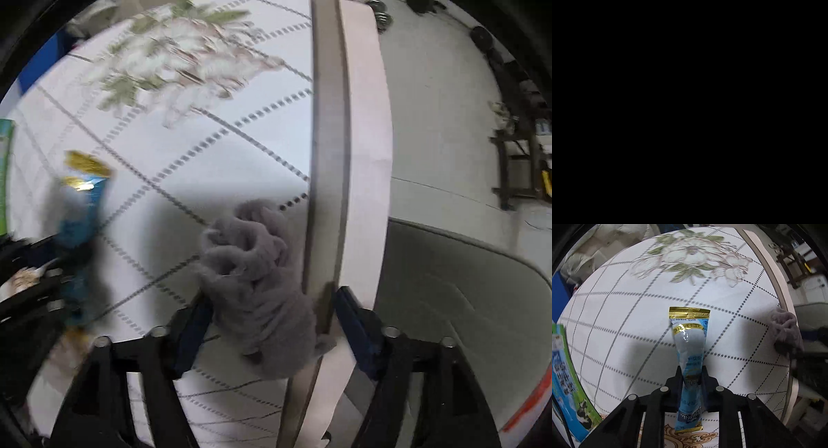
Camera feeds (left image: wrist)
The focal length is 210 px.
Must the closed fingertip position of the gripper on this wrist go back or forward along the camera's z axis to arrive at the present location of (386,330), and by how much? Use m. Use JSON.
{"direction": "back", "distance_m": 0.056}

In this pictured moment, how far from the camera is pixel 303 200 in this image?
129mm

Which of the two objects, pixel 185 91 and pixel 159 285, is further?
pixel 159 285

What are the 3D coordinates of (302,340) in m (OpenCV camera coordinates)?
(0.016, 0.062, 0.111)

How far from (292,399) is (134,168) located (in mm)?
240

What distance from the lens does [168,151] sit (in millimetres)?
124

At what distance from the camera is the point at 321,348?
12.3cm

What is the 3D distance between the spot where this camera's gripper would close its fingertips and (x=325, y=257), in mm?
39

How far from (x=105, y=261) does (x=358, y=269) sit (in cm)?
20.3

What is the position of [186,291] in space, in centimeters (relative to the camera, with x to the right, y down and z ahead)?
(-6.4, 4.3, 14.3)

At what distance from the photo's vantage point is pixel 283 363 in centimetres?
11.1

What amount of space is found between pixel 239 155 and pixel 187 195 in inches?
1.69

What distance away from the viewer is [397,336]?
0.223ft

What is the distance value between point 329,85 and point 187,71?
0.338 feet

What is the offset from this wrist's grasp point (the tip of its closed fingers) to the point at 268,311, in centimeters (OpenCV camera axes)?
(-0.4, 0.4, -2.3)

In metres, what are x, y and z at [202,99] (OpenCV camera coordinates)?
(-0.049, -0.091, 0.117)

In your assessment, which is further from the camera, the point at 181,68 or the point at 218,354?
the point at 218,354

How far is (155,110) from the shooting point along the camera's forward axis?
0.118 m

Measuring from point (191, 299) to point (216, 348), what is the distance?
0.047 meters

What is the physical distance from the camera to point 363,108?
0.116 metres

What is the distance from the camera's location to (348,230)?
13.1cm

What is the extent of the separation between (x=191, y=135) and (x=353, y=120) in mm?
108

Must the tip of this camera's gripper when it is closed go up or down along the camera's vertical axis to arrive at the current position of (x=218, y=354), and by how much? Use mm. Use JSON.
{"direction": "down", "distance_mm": 63}

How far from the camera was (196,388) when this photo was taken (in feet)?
0.527

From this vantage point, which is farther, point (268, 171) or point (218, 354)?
point (218, 354)
